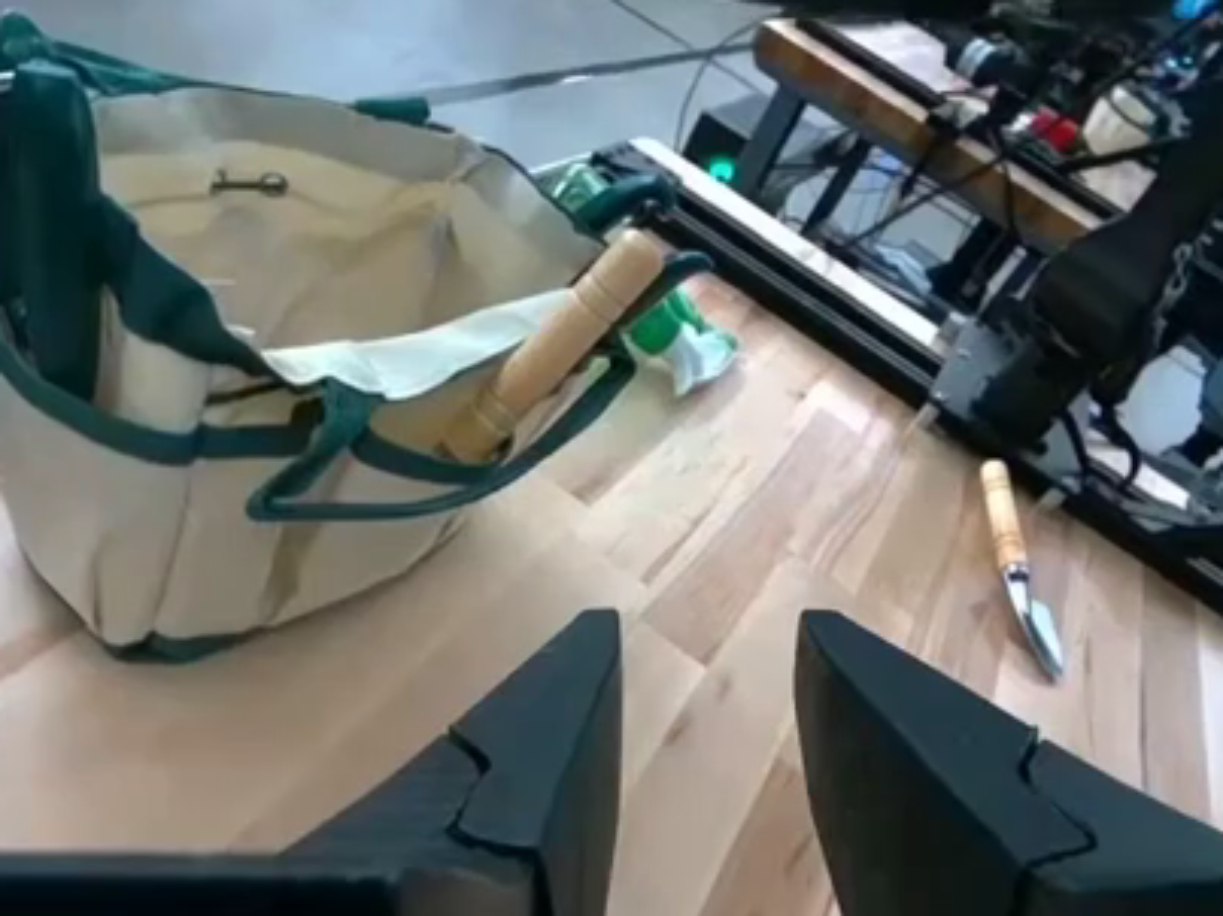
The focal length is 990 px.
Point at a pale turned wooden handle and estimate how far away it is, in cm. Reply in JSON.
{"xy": [629, 265], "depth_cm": 25.7}
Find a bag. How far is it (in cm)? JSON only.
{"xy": [286, 265], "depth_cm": 37.6}
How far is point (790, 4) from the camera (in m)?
0.30
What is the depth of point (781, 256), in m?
0.82
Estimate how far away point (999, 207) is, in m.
1.73
